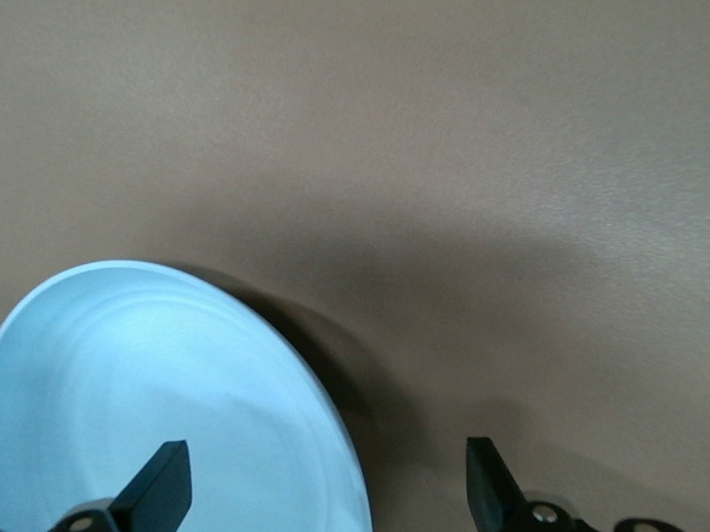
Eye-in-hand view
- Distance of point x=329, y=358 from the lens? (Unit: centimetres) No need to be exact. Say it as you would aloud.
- Twenty centimetres
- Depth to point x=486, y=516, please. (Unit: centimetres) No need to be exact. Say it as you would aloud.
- Twelve centimetres
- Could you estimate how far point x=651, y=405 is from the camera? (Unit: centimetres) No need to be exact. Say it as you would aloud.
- Sixteen centimetres
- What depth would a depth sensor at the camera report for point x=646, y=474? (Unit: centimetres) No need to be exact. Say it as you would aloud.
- Sixteen centimetres
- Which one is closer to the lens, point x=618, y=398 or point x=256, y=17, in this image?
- Point x=618, y=398
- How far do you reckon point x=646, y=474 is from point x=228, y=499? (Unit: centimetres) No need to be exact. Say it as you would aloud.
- Seventeen centimetres
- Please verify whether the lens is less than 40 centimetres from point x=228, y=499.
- Yes
